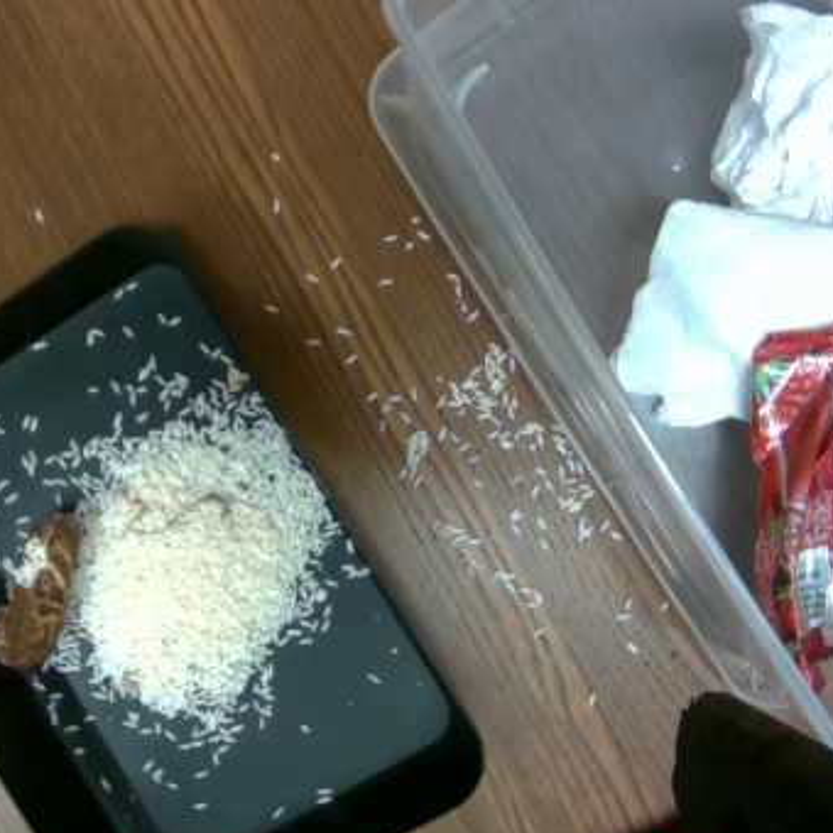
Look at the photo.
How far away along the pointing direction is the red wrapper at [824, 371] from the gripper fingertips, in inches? The red wrapper at [824, 371] is 8.2 inches ahead.
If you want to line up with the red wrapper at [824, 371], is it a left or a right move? Right!
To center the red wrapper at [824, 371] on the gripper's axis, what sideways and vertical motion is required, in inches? The gripper should go 7.8 inches right and 1.3 inches down.
